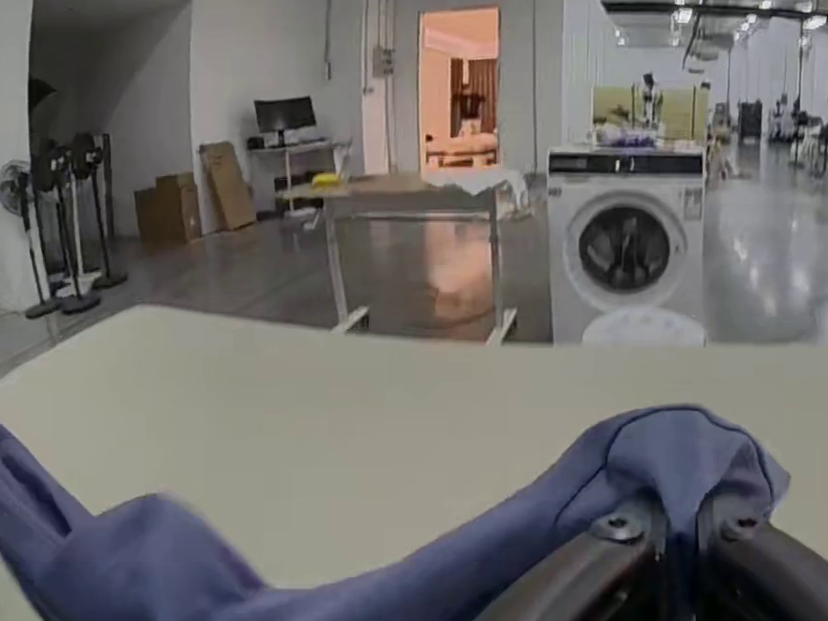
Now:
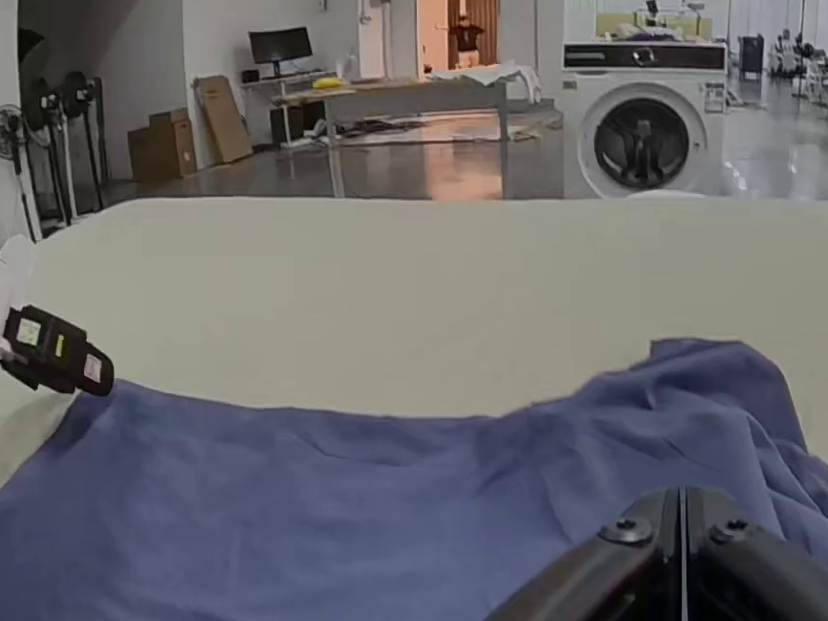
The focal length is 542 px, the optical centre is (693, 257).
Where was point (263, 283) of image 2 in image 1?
[272, 437]
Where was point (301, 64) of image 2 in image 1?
[305, 134]
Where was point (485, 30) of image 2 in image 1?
[486, 98]
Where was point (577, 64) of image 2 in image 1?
[561, 171]
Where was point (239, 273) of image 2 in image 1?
[250, 421]
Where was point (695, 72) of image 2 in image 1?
[676, 178]
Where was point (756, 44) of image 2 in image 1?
[755, 110]
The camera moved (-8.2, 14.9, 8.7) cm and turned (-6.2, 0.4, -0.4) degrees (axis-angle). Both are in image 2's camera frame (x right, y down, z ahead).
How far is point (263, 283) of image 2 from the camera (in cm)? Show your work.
In image 1: (272, 437)
Lens distortion: too large to triangulate
Estimated depth ≈ 50.4 cm
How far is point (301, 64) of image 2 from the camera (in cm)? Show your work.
In image 1: (305, 134)
Lens distortion: too large to triangulate
Estimated depth ≈ 480.4 cm
